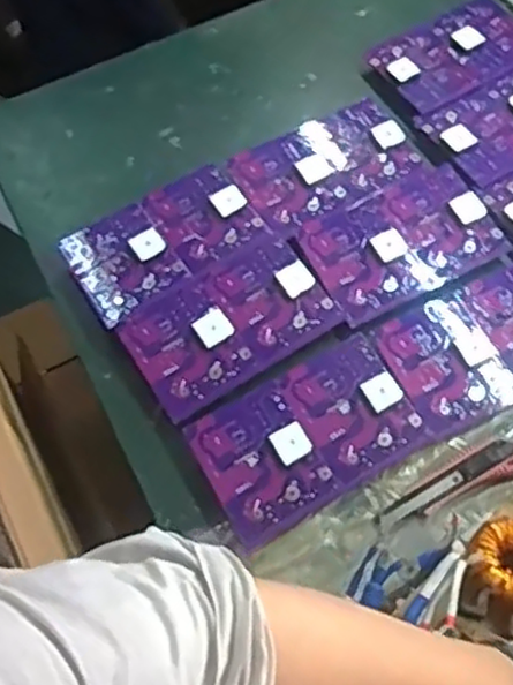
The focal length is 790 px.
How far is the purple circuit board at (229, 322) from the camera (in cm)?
79.7
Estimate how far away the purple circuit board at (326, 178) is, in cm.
88.9
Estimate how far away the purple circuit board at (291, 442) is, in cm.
73.7
